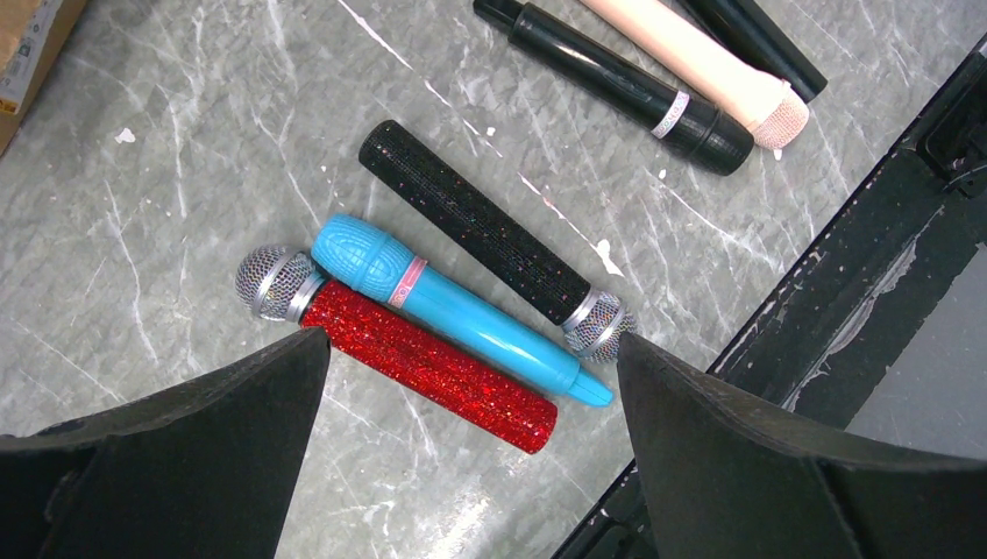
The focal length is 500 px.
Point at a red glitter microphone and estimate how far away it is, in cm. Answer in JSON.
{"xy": [285, 291], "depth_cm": 31.9}
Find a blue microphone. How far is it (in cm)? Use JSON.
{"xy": [371, 262], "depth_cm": 32.9}
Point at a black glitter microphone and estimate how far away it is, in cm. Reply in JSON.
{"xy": [590, 315], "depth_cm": 34.3}
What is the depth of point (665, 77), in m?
0.409
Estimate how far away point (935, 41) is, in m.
0.451
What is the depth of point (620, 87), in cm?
37.3
